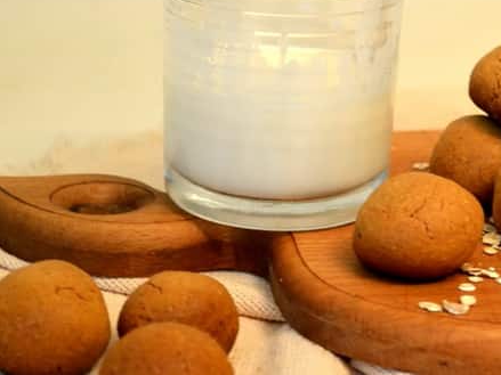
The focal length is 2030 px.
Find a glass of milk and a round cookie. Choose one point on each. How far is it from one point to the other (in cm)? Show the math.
Glass of milk: pixel (279, 57), depth: about 62.7 cm
Round cookie: pixel (418, 227), depth: about 60.2 cm
Gap in the image plane: about 6.7 cm
Depth gap = 62.7 - 60.2 = 2.5 cm
Straight-line distance = sqrt(gap in the image plane^2 + depth gap^2) = sqrt(6.7^2 + 2.5^2) = 7.2 cm
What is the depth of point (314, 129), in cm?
63.6
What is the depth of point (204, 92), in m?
0.634
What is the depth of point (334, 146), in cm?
64.3
